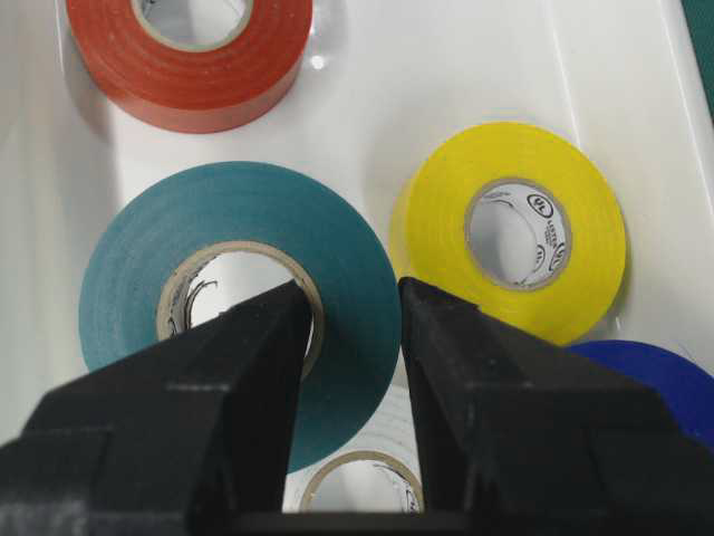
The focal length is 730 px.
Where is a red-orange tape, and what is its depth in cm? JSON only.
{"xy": [216, 89], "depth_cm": 21.9}
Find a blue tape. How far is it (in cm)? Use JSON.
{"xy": [266, 203], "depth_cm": 14.3}
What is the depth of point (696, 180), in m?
0.248
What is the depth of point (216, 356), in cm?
10.3
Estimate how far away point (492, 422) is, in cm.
8.4
